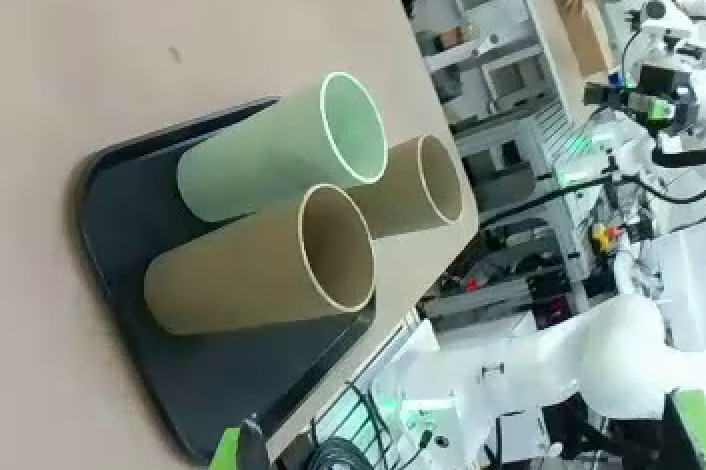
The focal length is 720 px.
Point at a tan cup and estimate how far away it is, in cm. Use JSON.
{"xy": [289, 263], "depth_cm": 44.0}
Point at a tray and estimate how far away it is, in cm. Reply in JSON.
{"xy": [209, 383], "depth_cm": 55.0}
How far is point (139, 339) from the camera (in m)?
0.499
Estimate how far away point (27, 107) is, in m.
0.454
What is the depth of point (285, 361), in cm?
64.2
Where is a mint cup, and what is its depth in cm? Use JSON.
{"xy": [321, 137], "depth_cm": 50.2}
